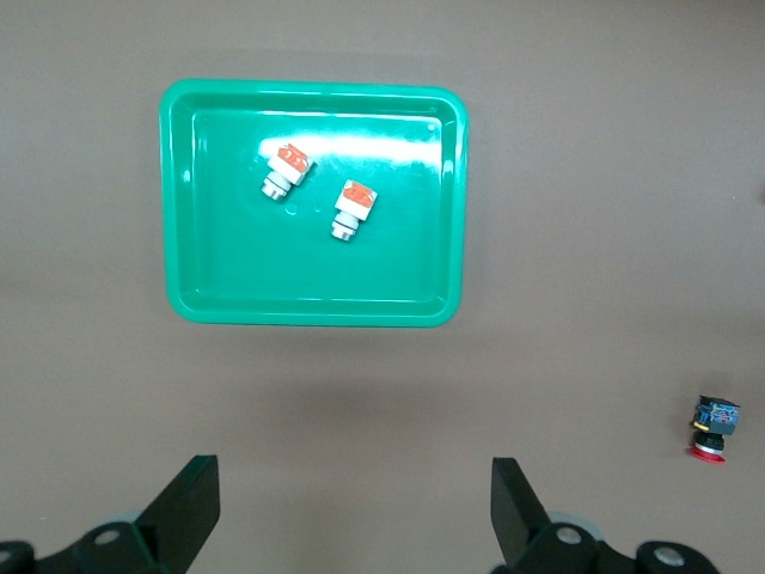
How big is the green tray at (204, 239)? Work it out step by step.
Real size ≈ 33.5 cm
Opposite edges: (163, 200), (465, 207)
Apparent size = sqrt((465 - 163)^2 + (207 - 200)^2) = 302 px
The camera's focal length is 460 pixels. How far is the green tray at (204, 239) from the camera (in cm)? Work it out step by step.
Depth = focal length * real size / apparent size = 460 * 33.5 / 302 = 51.0 cm
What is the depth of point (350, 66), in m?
0.516
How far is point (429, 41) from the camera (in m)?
0.514
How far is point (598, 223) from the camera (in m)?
0.556
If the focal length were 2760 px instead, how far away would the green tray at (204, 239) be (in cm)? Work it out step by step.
Depth = focal length * real size / apparent size = 2760 * 33.5 / 302 = 306.2 cm
